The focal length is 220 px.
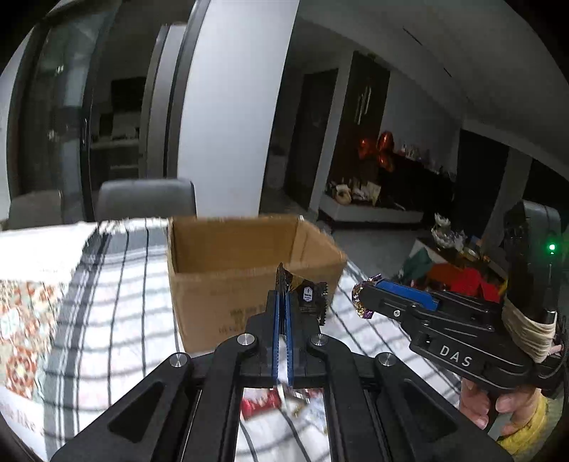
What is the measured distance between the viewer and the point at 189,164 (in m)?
1.24

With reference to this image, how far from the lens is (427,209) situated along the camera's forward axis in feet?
10.76

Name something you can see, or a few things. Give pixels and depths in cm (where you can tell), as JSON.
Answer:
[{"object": "black cracker packet", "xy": [308, 297], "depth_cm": 15.7}, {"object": "candy", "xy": [357, 292], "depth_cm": 16.8}, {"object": "patterned mat", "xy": [21, 320]}, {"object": "open cardboard box", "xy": [248, 273], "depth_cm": 23.4}]

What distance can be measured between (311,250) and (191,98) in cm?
123.8

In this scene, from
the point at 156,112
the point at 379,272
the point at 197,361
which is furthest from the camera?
the point at 379,272

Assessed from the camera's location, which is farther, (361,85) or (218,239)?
(361,85)

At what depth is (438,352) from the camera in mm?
80

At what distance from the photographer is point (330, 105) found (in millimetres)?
2397

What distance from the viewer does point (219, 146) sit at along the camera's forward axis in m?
1.26

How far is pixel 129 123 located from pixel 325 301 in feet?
12.53

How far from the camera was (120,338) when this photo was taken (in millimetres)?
255

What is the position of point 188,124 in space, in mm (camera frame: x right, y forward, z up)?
(-571, 1105, 717)

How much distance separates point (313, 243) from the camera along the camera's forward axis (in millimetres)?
376

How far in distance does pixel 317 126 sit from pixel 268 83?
1772 millimetres

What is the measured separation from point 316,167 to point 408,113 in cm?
174.4

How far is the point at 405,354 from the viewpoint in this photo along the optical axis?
1.072 feet

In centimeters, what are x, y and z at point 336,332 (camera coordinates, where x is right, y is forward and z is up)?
(9.8, 36.6, -16.4)

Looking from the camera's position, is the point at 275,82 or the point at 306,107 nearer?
the point at 275,82
